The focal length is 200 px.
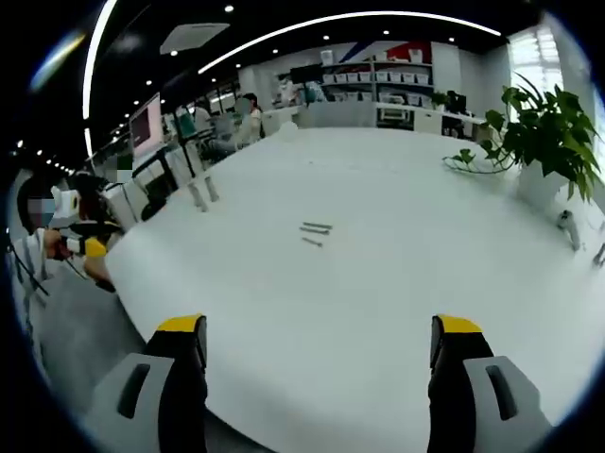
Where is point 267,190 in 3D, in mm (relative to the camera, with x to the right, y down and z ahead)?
(-108, -99, 475)

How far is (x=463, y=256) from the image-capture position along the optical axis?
235 millimetres

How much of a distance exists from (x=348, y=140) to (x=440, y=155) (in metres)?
0.380

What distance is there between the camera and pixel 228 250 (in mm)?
319

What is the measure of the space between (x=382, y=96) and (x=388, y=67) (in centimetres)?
80.2

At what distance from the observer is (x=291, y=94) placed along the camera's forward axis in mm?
3671

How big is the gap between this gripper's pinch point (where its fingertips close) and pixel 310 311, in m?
0.095

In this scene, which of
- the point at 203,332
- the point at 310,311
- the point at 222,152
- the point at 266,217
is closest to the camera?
the point at 203,332

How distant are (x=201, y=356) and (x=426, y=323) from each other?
21.3 centimetres

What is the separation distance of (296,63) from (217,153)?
401.7cm

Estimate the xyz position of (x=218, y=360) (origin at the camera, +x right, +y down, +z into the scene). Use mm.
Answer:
(-104, 145, 172)

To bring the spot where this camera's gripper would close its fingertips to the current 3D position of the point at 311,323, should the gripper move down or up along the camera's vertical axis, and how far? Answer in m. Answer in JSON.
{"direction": "down", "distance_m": 0.040}

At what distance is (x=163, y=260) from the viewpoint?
1.053 ft

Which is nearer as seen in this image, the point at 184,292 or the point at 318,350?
the point at 318,350

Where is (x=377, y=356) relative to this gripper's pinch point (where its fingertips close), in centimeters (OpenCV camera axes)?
(6.0, 6.2, 3.6)

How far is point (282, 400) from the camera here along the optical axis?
5.39 inches

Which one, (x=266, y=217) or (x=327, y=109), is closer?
(x=266, y=217)

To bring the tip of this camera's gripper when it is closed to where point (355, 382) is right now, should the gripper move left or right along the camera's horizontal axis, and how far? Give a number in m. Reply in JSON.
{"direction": "right", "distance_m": 0.037}

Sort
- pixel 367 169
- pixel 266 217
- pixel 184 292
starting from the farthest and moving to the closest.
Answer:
pixel 367 169, pixel 266 217, pixel 184 292

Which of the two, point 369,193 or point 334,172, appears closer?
point 369,193

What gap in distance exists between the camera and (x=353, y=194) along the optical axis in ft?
1.319

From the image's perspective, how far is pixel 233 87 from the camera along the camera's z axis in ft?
14.524

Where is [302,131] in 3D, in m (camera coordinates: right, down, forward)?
(-0.057, -0.557, 1.031)

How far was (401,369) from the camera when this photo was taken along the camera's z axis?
14.5 cm

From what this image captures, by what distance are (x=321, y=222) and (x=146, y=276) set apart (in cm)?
36.5

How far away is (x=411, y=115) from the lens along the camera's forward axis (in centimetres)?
315.4

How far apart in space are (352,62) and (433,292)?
532.4 centimetres
